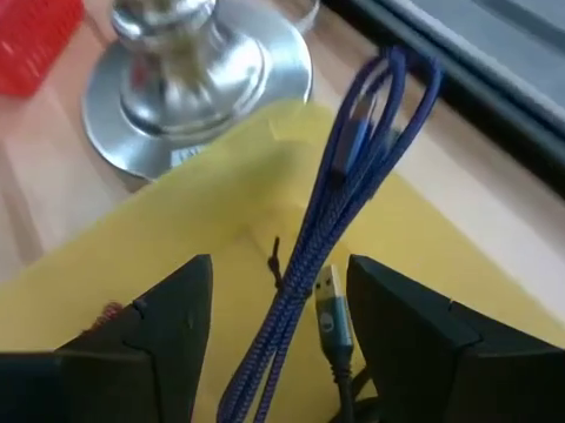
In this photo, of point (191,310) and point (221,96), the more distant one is point (221,96).
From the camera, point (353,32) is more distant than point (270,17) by 3.7 cm.
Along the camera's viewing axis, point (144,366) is 5.3 cm out.
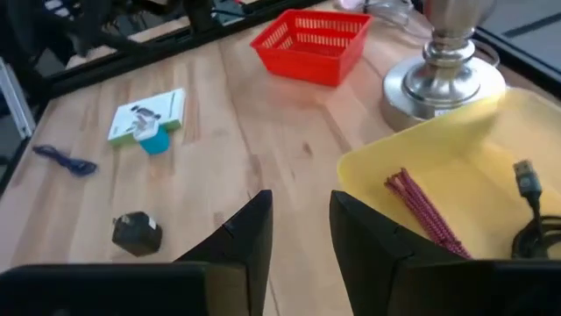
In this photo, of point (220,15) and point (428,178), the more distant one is point (220,15).
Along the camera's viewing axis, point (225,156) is 37.2 cm out.
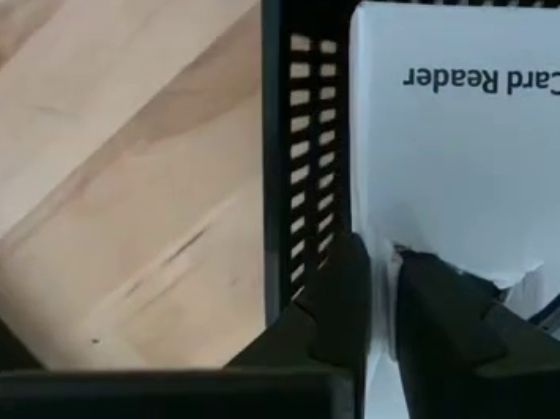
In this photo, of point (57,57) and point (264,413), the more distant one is point (57,57).
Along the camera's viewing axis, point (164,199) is 19.2 cm out.
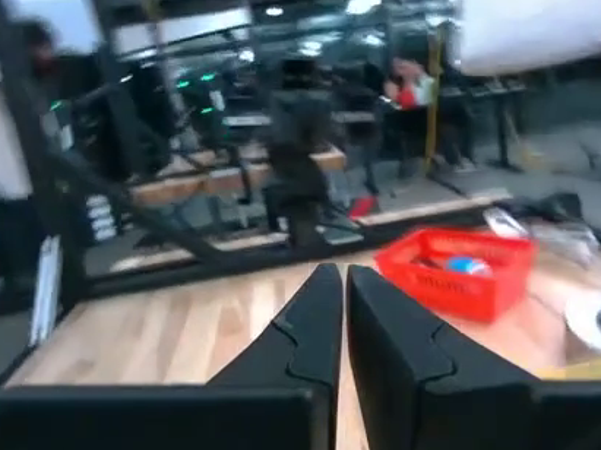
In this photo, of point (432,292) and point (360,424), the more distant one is point (432,292).
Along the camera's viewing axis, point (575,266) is 56.6 cm out.
